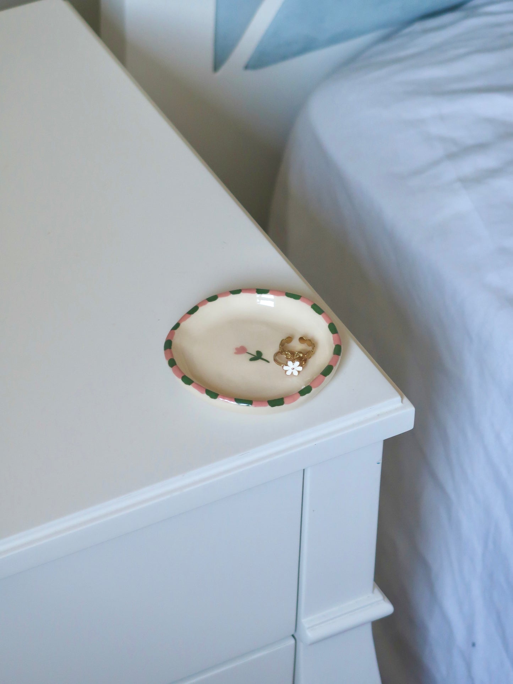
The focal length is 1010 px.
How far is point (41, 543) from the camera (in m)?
0.515
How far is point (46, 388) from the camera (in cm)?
58.1
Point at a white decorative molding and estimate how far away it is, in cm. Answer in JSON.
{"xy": [344, 617], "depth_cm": 65.2}
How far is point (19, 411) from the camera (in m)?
0.569
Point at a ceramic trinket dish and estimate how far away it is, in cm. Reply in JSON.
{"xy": [254, 349], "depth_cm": 60.4}
